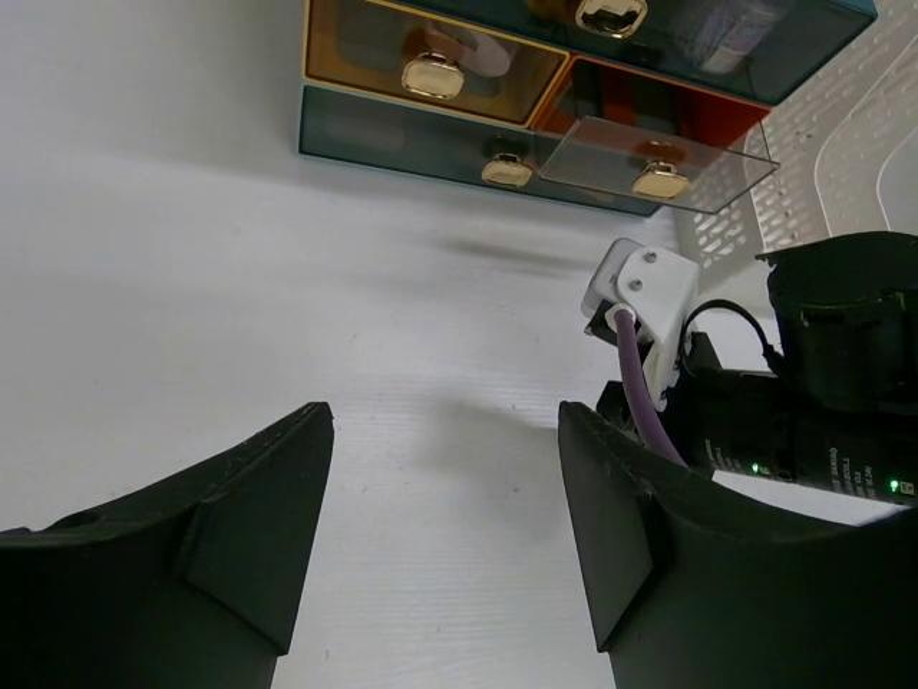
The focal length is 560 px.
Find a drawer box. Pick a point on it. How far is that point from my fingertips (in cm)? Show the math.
Where the fingertips would meet: pixel (441, 414), depth ≈ 14.9 cm
Drawer box: pixel (422, 58), depth ≈ 34.8 cm
Forward = object depth - fingertip depth = 34.8 - 14.9 = 19.9 cm
Right of the fingertips ≈ -2.0 cm
Down from the fingertips ≈ -20.0 cm
Total distance = √(forward² + right² + down²) = √(19.9² + (-2.0)² + (-20.0)²) = 28.3 cm
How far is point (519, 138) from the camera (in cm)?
42.8
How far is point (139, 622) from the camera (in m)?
0.064
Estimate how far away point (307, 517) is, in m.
0.129
